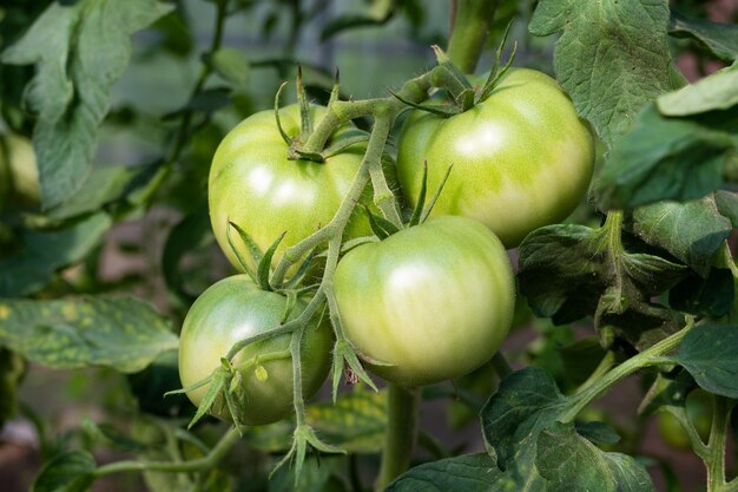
Looking at the picture, what's the actual width of the large green tomato at 503,156?
7.6 centimeters.
What depth would a depth sensor at the camera report for the large green tomato at 503,156?
56.7 centimeters.
Of the dark shaded leaf at 667,159 and the tomato cluster, which lies nearer to the camera?
The dark shaded leaf.
Give the depth of the green leaf at 598,281 relative to the camera.
61.1 centimeters.
How long is the tomato cluster at its longest point?
18.0 centimeters.
